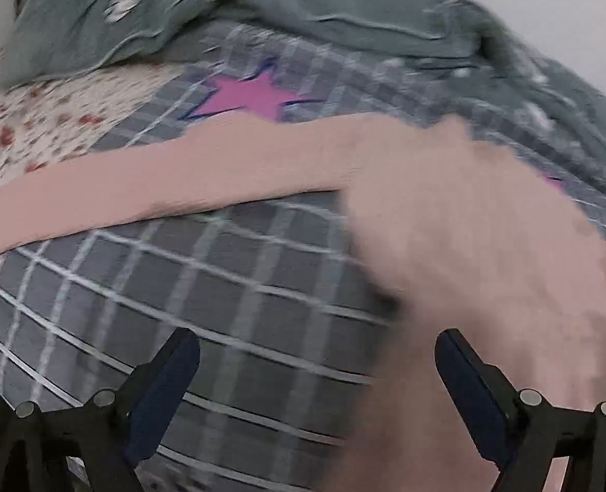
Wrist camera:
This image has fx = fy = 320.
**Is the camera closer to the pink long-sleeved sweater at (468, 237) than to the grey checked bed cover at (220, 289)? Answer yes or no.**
no

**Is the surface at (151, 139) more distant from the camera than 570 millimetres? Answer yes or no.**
no

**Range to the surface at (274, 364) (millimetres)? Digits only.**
170

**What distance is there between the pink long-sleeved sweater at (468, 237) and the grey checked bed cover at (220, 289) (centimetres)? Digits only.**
20.3

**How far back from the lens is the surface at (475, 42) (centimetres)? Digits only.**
39.0

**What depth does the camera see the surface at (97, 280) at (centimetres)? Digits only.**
17.9

